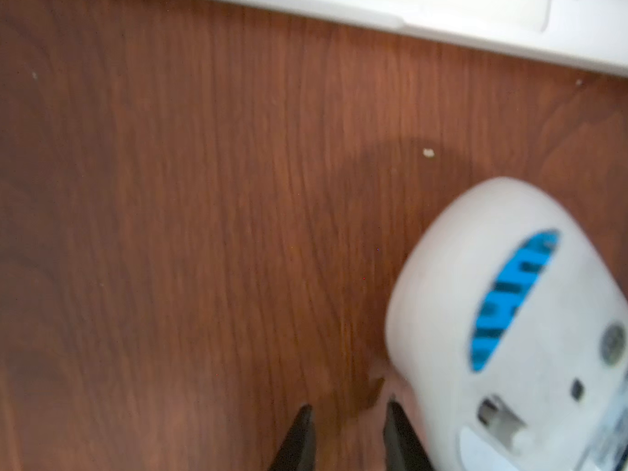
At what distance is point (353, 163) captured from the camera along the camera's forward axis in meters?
0.096

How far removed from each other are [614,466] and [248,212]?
0.120 metres

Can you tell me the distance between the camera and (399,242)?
99 millimetres

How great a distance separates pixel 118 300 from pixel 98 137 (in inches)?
1.79

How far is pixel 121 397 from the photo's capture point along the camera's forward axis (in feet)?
0.348

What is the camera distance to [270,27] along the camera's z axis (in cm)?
9.3

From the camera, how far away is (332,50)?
0.305 ft

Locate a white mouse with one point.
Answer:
[538,337]

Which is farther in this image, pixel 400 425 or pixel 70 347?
pixel 70 347

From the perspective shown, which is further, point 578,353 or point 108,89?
point 108,89

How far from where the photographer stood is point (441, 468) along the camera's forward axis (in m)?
0.066

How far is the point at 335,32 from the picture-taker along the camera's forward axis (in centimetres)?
9.2

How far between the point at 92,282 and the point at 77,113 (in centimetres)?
4.6

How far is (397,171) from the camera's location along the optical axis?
9.6cm

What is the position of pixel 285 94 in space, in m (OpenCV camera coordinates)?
(-0.008, -0.040, 0.095)

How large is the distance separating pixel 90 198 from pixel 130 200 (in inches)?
0.43

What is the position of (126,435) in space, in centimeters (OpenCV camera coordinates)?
(-6.0, 6.1, 10.8)
